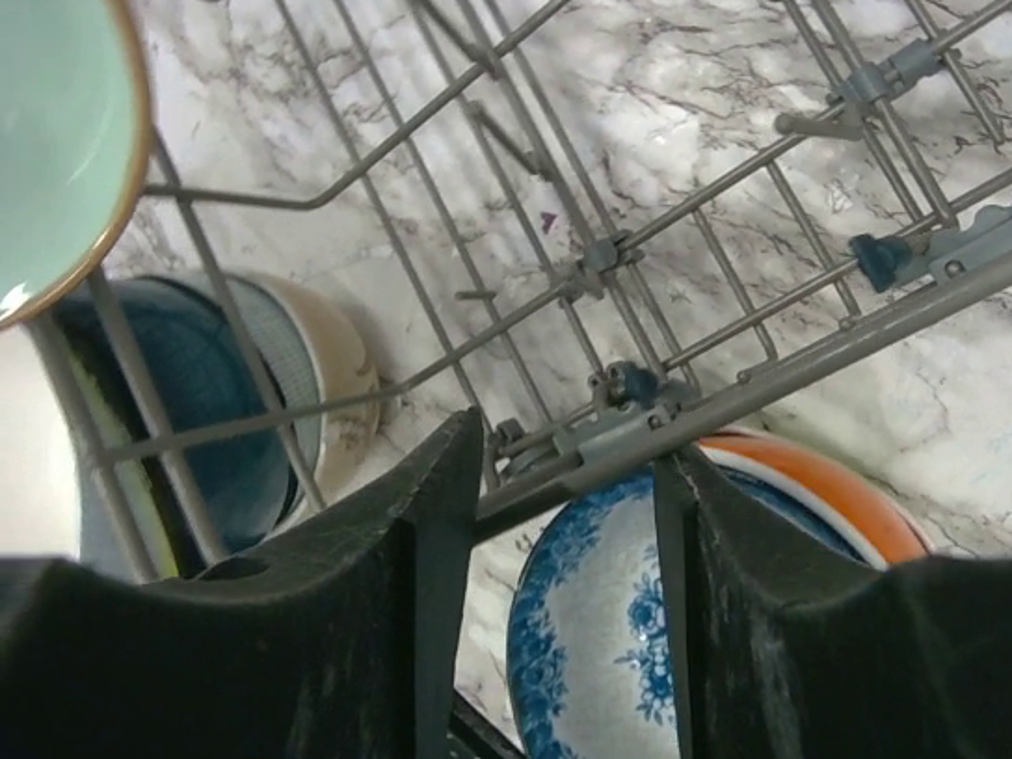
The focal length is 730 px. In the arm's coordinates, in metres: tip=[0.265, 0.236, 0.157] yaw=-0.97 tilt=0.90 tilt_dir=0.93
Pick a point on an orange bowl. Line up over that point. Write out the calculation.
Orange bowl: at (832, 482)
Where the gripper would land: (730, 382)
Gap right in the image ≈ 0.046 m
Gap up in the image ≈ -0.018 m
Image right, in the arm's axes = (cos(yaw), sin(yaw)) = (cos(-0.97), sin(-0.97)) = (0.565, -0.825)
Image up, in the arm's axes = (-sin(yaw), cos(yaw)) = (0.825, 0.565)
Move = gap right × image right + gap up × image up = 0.046 × (0.565, -0.825) + (-0.018) × (0.825, 0.565) = (0.011, -0.048) m
Goal = tip + move = (0.265, 0.236) + (0.011, -0.048) = (0.276, 0.188) m
Length of the move = √(0.011² + (-0.048)²) = 0.049 m
Lined up before moving (within 0.02 m)? 0.049 ≥ 0.02, so no
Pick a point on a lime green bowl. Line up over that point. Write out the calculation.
Lime green bowl: at (77, 133)
Where the gripper would land: (730, 382)
Gap right in the image ≈ -0.082 m
Gap up in the image ≈ 0.061 m
Image right, in the arm's axes = (cos(yaw), sin(yaw)) = (cos(-0.97), sin(-0.97)) = (0.565, -0.825)
Image up, in the arm's axes = (-sin(yaw), cos(yaw)) = (0.825, 0.565)
Move = gap right × image right + gap up × image up = -0.082 × (0.565, -0.825) + 0.061 × (0.825, 0.565) = (0.004, 0.102) m
Goal = tip + move = (0.265, 0.236) + (0.004, 0.102) = (0.269, 0.338) m
Length of the move = √(0.004² + 0.102²) = 0.102 m
Lined up before moving (within 0.02 m)? 0.102 ≥ 0.02, so no
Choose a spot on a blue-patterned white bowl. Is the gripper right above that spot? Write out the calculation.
Blue-patterned white bowl: at (588, 650)
Where the gripper would land: (730, 382)
Gap right in the image ≈ -0.031 m
Gap up in the image ≈ -0.083 m
Image right, in the arm's axes = (cos(yaw), sin(yaw)) = (cos(-0.97), sin(-0.97)) = (0.565, -0.825)
Image up, in the arm's axes = (-sin(yaw), cos(yaw)) = (0.825, 0.565)
Move = gap right × image right + gap up × image up = -0.031 × (0.565, -0.825) + (-0.083) × (0.825, 0.565) = (-0.086, -0.021) m
Goal = tip + move = (0.265, 0.236) + (-0.086, -0.021) = (0.179, 0.215) m
Length of the move = √((-0.086)² + (-0.021)²) = 0.089 m
Lined up (within 0.02 m)? 0.089 ≥ 0.02, so no
